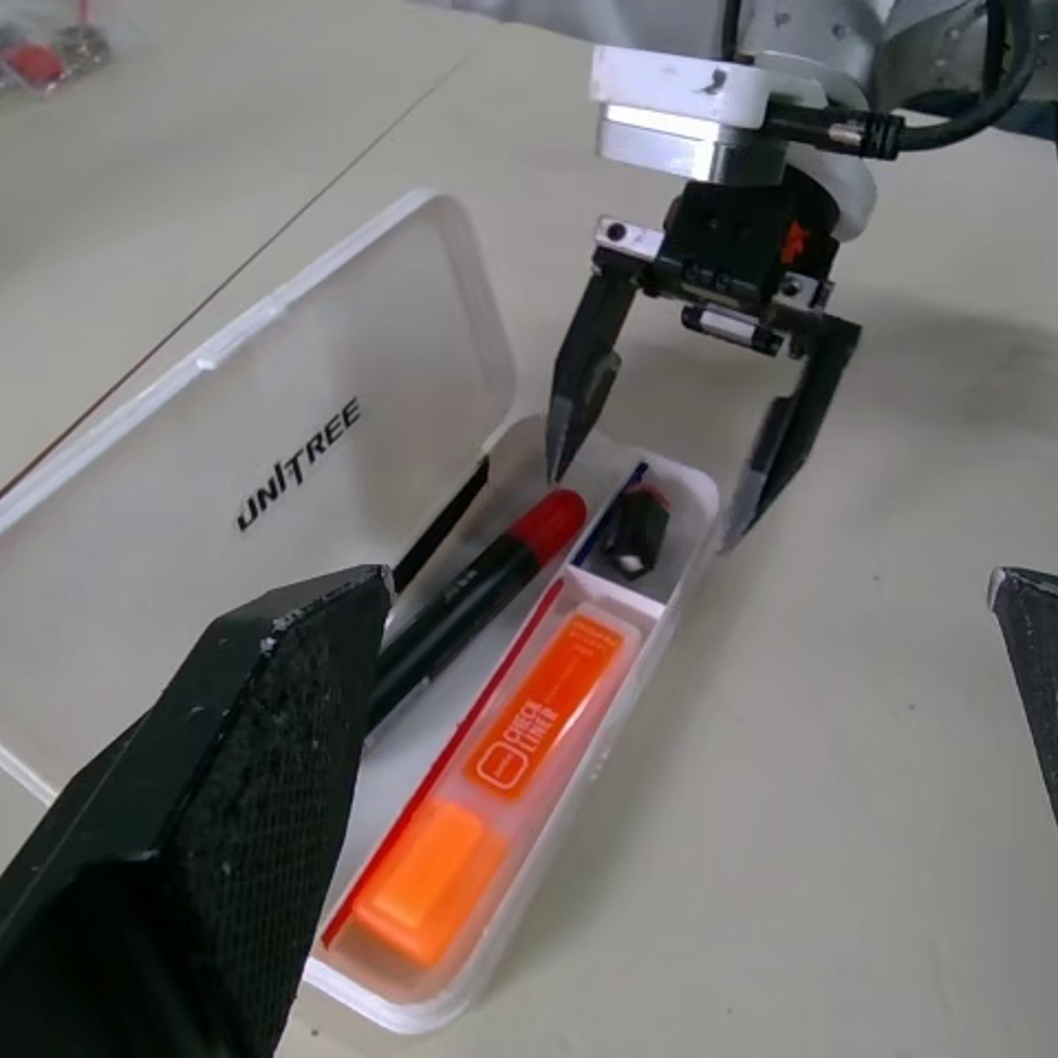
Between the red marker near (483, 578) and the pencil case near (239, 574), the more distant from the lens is the red marker.
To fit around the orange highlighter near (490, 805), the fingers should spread 30 mm.
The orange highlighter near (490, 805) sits 234 mm from the camera.
